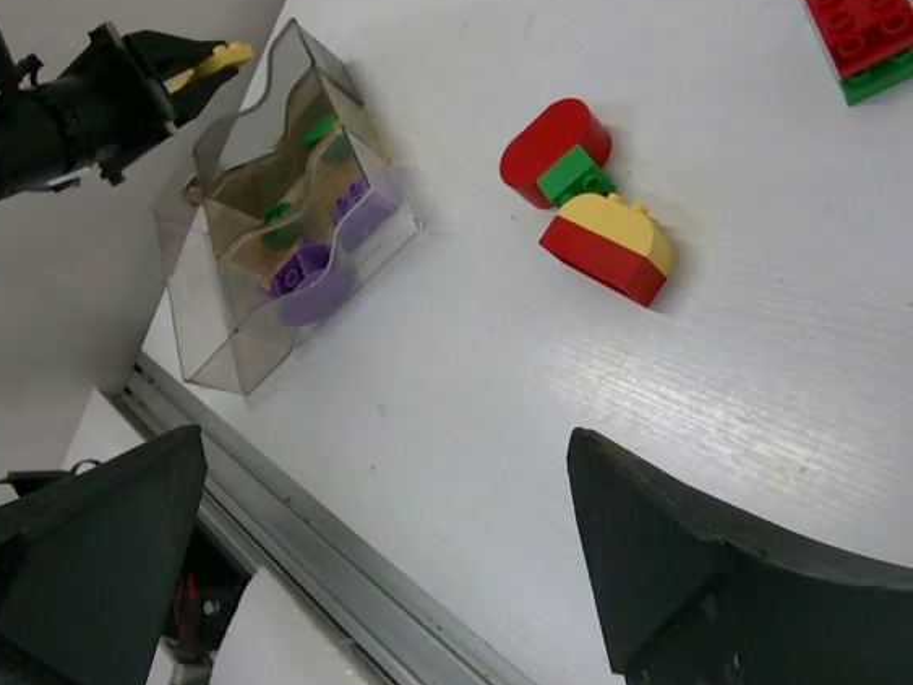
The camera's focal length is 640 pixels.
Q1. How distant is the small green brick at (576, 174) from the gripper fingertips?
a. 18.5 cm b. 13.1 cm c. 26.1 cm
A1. c

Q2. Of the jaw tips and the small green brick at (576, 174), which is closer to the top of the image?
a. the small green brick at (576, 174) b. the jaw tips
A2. a

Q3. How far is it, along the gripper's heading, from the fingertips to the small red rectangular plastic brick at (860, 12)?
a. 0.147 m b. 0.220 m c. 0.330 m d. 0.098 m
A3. b

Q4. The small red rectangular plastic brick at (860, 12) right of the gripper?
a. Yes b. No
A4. a

